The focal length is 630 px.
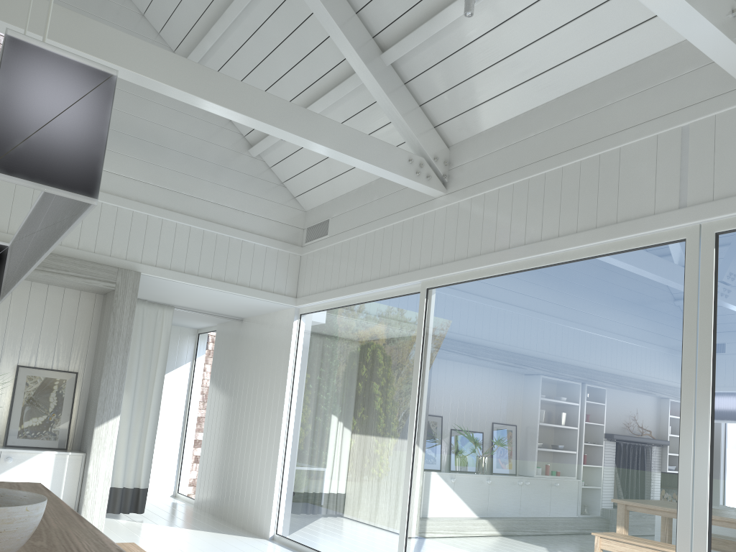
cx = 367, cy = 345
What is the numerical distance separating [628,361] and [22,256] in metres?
2.96

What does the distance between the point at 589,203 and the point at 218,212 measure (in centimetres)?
377

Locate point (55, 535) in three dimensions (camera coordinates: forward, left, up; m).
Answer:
(2.09, 1.03, -0.63)

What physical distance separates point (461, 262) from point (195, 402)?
575cm

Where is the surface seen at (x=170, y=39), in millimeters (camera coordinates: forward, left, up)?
(5997, 1867, 2900)

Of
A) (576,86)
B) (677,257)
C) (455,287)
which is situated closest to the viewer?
(677,257)

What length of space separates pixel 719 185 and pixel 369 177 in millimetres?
3282

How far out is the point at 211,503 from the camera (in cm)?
776

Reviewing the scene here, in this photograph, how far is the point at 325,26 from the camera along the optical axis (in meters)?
4.50

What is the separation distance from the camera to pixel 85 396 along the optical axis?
19.1ft

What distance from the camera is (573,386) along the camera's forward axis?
3751 millimetres

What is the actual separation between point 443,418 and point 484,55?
2516 mm

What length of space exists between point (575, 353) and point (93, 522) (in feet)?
13.8

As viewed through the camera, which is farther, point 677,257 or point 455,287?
point 455,287

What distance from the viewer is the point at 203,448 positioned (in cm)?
825

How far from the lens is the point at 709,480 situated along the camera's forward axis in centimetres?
303

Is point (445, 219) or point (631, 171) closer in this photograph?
point (631, 171)

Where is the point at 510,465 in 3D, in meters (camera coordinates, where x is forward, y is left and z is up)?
(4.05, -0.91, -0.77)

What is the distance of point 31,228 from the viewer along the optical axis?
216 cm

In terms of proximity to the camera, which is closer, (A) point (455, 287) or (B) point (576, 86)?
(B) point (576, 86)

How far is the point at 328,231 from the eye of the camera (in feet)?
20.9

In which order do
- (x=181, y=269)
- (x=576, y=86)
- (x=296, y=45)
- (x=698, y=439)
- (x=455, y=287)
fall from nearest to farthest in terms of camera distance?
(x=698, y=439)
(x=576, y=86)
(x=455, y=287)
(x=296, y=45)
(x=181, y=269)

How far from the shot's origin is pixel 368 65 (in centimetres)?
457
